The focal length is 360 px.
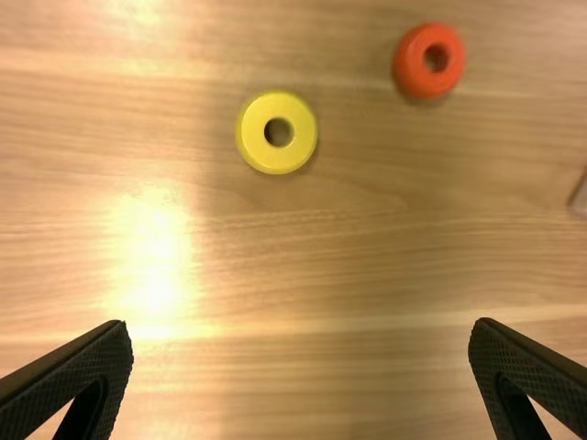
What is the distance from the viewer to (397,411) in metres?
0.277

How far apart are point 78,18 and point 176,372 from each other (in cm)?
22.2

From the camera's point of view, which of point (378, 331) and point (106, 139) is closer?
point (106, 139)

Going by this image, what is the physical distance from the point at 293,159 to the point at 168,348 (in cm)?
15.0

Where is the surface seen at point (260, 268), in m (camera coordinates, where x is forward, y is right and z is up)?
(0.237, -0.024, -0.033)

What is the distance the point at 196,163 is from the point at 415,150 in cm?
14.3

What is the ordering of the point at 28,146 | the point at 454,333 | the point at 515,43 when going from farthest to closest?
the point at 454,333 > the point at 515,43 > the point at 28,146

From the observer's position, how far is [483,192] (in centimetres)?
25.4

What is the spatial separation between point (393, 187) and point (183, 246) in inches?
5.60

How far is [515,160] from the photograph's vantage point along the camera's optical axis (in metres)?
0.253

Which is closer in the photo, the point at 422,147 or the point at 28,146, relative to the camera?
the point at 28,146

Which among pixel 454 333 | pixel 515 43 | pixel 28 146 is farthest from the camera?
pixel 454 333

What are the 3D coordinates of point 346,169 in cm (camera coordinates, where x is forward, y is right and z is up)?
(23.4, 3.2, 3.2)

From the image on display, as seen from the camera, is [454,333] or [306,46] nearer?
[306,46]

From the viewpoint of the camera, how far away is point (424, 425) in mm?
284

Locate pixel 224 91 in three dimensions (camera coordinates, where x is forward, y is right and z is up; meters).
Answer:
(0.213, -0.043, 0.076)

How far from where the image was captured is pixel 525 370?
0.064 metres

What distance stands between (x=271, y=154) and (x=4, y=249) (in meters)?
0.167

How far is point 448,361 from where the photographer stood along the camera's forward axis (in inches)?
10.87

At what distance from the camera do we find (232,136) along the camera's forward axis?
8.61 inches

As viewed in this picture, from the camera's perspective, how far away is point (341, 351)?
259 millimetres

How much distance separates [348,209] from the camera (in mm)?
239

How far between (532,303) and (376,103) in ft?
0.660
